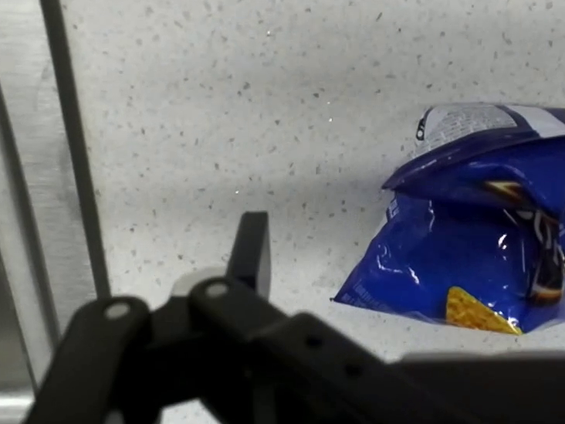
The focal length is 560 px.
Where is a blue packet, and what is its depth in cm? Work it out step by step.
Location: (465, 264)
Endpoints: (507, 332), (538, 107)
Apparent size = √((538 − 507)² + (332 − 107)²) = 227 px
Actual size ≈ 9.3 cm
Distance = focal length × actual size / apparent size = 560 × 9.3 / 227 = 22.9 cm
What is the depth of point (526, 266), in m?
0.225
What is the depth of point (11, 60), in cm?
23.5
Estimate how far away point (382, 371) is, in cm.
8.2
